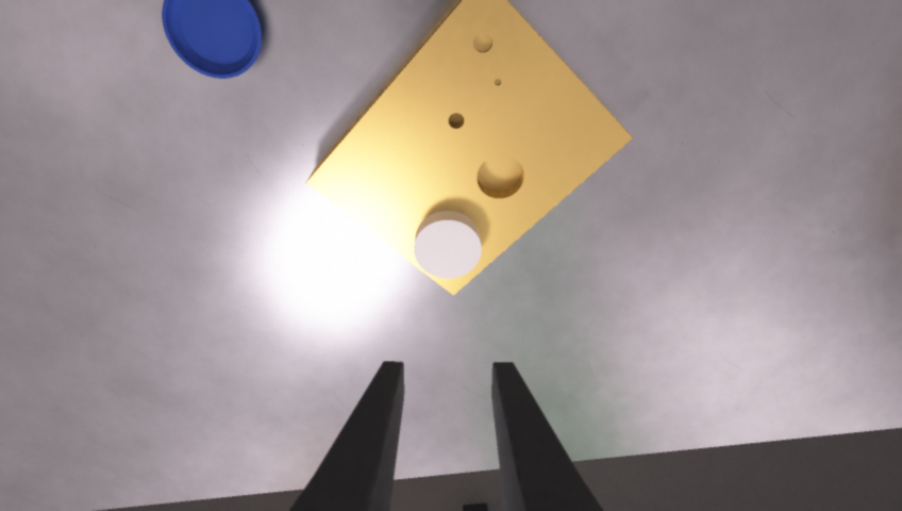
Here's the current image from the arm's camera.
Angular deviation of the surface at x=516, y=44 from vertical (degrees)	90
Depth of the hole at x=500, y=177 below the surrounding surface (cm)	1.4
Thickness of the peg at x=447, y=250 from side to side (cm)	5.0
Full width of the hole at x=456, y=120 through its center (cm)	1.1
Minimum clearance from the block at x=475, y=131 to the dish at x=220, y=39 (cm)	7.4
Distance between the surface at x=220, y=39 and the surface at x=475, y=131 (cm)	18.2
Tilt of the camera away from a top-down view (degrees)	31
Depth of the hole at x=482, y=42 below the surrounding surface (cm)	0.6
